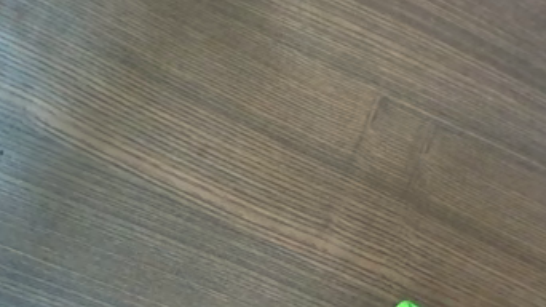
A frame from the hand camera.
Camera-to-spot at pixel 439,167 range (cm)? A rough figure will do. 31 cm.
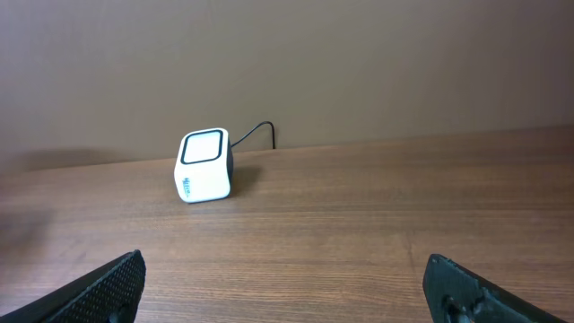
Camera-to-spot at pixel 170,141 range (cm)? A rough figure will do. 68 cm.
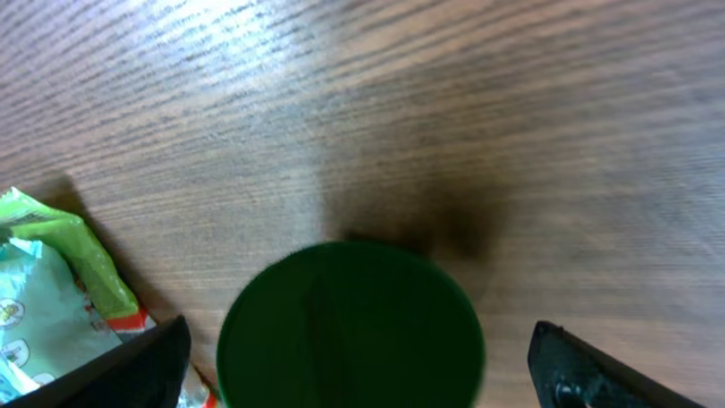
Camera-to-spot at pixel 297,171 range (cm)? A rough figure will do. 11 cm.
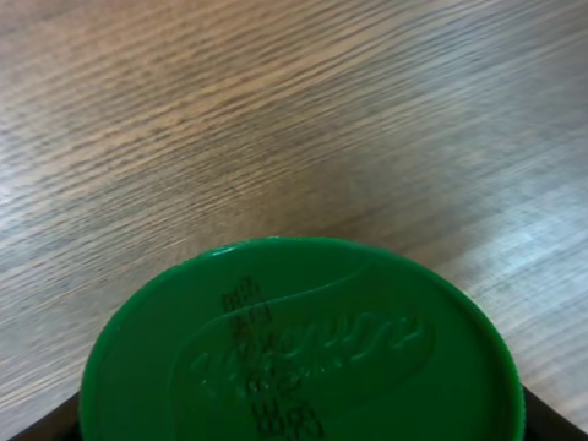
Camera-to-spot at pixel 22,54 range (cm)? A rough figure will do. 13 cm.
